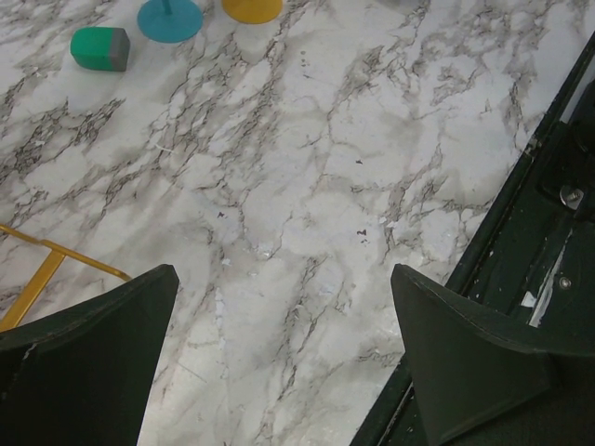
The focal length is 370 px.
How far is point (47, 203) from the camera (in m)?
0.337
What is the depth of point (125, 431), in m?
0.105
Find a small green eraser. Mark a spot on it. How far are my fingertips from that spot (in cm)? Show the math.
Where the fingertips would meet: at (284, 273), depth ~ 14.9 cm
Small green eraser: at (98, 46), depth ~ 37.9 cm
Forward = object depth - fingertip depth = 37.9 - 14.9 = 23.0 cm
Right of the fingertips ~ -20.7 cm
Down from the fingertips ~ -20.9 cm
Straight-line distance = sqrt(forward**2 + right**2 + down**2) = sqrt(23.0**2 + (-20.7)**2 + (-20.9)**2) = 37.3 cm
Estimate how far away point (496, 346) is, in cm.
7.2
